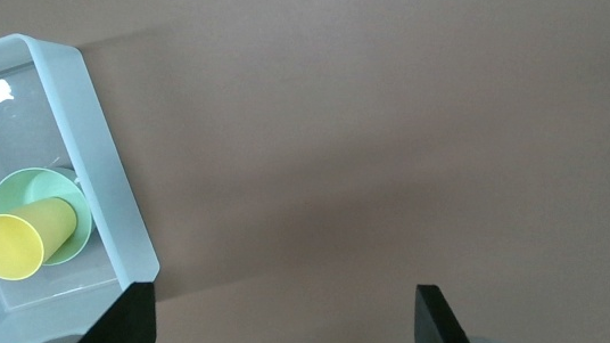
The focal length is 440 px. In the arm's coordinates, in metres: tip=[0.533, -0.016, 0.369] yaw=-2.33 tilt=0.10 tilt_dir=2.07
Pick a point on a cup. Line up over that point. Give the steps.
Cup: pixel (14, 242)
Going straight down, the gripper lands at: (316, 118)
Error right in the picture ≈ -0.329 m
Error up in the picture ≈ -0.114 m
Picture right, in the arm's axes = (cos(yaw), sin(yaw)) = (cos(-2.33), sin(-2.33)) = (-0.688, -0.725)
Picture up, in the arm's axes = (-sin(yaw), cos(yaw)) = (0.725, -0.688)
Move = error right × picture right + error up × picture up = -0.329 × (-0.688, -0.725) + (-0.114) × (0.725, -0.688) = (0.144, 0.317) m
Target = tip + move = (0.533, -0.016) + (0.144, 0.317) = (0.677, 0.301) m
Length of the move = √(0.144² + 0.317²) = 0.348 m
Lined up before the move (within 0.02 m)? 0.348 ≥ 0.02, so no
